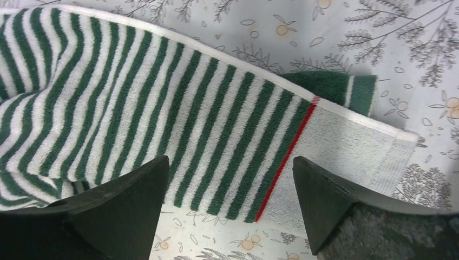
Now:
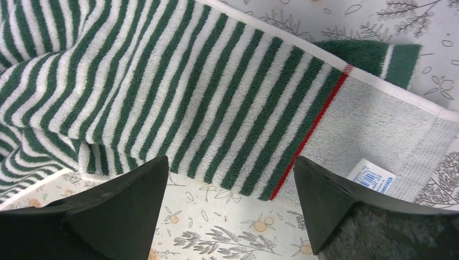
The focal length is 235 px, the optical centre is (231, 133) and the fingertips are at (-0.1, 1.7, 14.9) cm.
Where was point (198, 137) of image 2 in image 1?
[182, 168]
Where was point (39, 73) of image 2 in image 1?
[13, 116]
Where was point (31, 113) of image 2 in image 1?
[7, 158]
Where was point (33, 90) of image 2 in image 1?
[8, 133]
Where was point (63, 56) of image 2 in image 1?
[37, 98]
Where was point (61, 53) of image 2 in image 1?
[35, 95]
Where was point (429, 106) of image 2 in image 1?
[388, 129]
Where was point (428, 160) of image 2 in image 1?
[392, 175]
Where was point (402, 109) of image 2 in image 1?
[366, 133]
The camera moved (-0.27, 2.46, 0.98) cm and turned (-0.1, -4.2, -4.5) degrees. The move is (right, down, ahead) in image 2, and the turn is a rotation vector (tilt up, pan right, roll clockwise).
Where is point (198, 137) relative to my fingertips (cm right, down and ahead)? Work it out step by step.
Match in image 1: (182, 168)
Lens distortion: small
With the camera's turn undone = (182, 168) rotated by (0.1, 4.2, 4.5) degrees = (197, 164)
Parallax in y = 164 - 137 = 27 px
Pixels from centre = 164 - 133 = 31 px
Depth = (focal length * move down - pixels from centre * move ahead) / parallax = (235 * 2.46 - 31 * 0.98) / 27 = (578.1 - 30.38) / 27 = 547.72 / 27 = 20.3 cm
Right of the camera = (x - centre x) * depth / focal length = (198 - 231) * 20.3 / 235 = -2.9 cm
Down from the camera = (y - centre y) * depth / focal length = (137 - 133) * 20.3 / 235 = 0.3 cm
From the fingertips = (right, down, depth) - fingertips = (-2.9, 0.3, 20.3) - (-0.1, 1.7, 14.9) = (-2.8, -1.4, 5.4) cm
Would the fingertips close on that exact spot? no
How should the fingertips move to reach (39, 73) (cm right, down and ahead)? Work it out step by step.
Match in image 1: (13, 116)
Lens distortion: small
With the camera's turn undone = (13, 116) rotated by (0.1, 4.2, 4.5) degrees = (45, 101)
Parallax in y = 101 - 73 = 28 px
Pixels from centre = 101 - 133 = -32 px
Depth = (focal length * move down - pixels from centre * move ahead) / parallax = (235 * 2.46 - (-32) * 0.98) / 28 = (578.1 - (-31.36)) / 28 = 609.46 / 28 = 21.8 cm
Right of the camera: about -18.0 cm
Down from the camera: about -5.6 cm
From the fingertips = (right, down, depth) - fingertips = (-18.0, -5.6, 21.8) - (-0.1, 1.7, 14.9) = (-17.9, -7.3, 6.9) cm
Would the fingertips close on that exact spot? no
